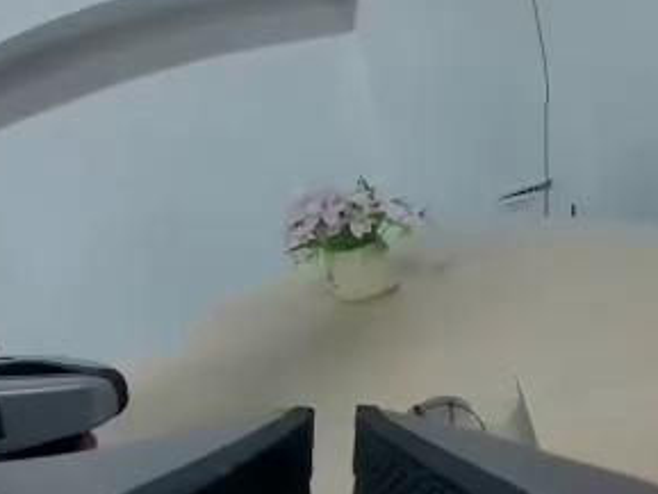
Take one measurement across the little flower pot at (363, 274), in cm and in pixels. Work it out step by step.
Actual size ~ 9.5 cm
Edge pixels: (329, 280), (391, 268)
Apparent size = sqrt((391 - 329)**2 + (280 - 268)**2) = 63 px
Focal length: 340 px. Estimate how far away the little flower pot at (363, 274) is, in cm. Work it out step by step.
Depth = focal length * actual size / apparent size = 340 * 9.5 / 63 = 51.3 cm
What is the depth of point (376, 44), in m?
0.96
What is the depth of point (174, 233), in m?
0.94
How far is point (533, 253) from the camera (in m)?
0.50
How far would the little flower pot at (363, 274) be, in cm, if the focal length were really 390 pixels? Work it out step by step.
Depth = focal length * actual size / apparent size = 390 * 9.5 / 63 = 58.8 cm
